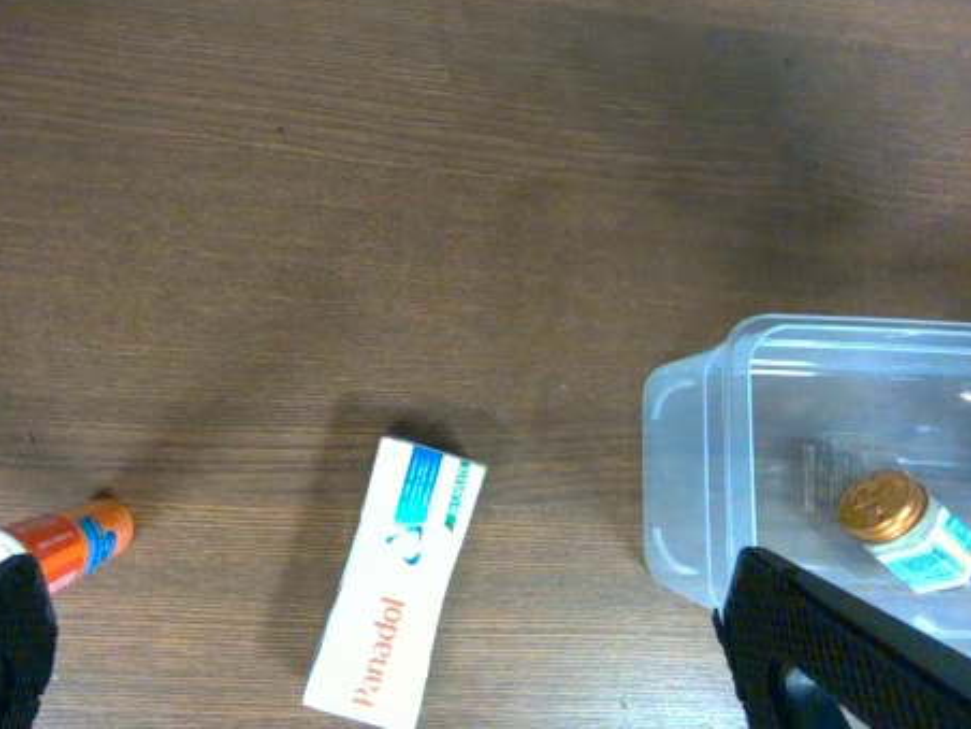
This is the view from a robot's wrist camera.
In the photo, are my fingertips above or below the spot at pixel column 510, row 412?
below
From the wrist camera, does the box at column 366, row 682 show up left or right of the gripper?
left
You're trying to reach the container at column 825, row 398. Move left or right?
right
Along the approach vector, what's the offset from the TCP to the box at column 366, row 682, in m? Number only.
0.134
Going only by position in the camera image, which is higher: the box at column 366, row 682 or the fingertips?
the fingertips
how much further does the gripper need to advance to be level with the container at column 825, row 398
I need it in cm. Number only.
25.4
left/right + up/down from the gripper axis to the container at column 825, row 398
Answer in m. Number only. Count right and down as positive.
(0.234, 0.120)
